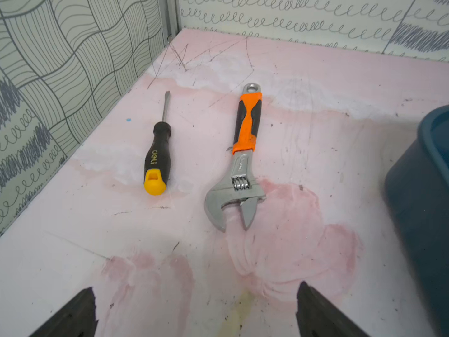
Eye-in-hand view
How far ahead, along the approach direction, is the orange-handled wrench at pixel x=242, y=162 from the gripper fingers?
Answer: 13.8 cm
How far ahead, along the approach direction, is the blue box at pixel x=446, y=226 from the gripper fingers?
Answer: 4.2 cm
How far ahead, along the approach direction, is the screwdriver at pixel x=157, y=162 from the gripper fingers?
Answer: 12.6 cm
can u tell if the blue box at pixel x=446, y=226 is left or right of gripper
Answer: right
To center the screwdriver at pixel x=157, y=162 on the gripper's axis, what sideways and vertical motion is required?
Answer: left: 3.9 cm / up: 1.3 cm
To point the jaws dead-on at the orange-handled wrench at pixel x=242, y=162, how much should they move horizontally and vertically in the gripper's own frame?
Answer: right: 4.6 cm / up: 0.8 cm
